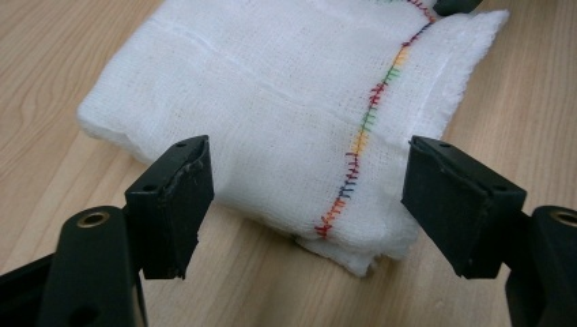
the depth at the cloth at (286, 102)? ~114 millimetres.
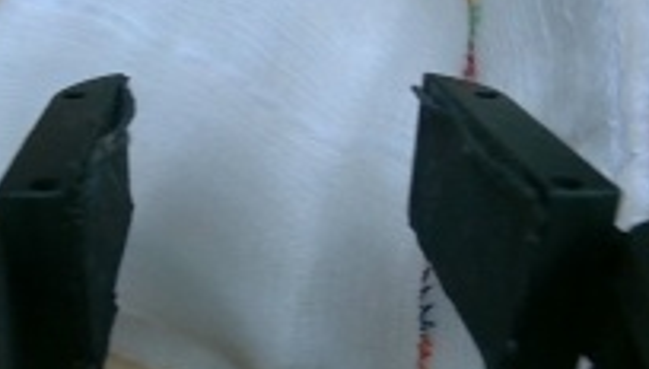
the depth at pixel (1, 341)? ~58 millimetres.
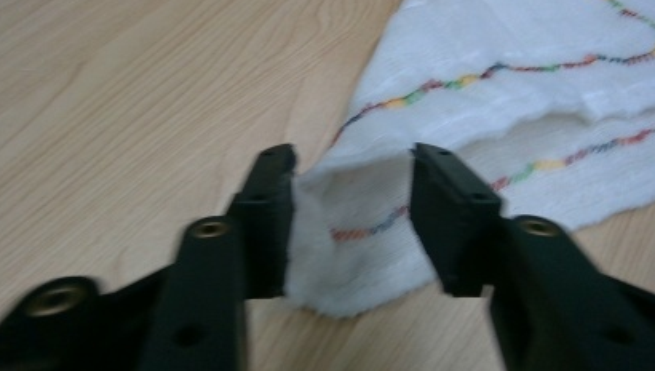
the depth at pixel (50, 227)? ~136 millimetres.
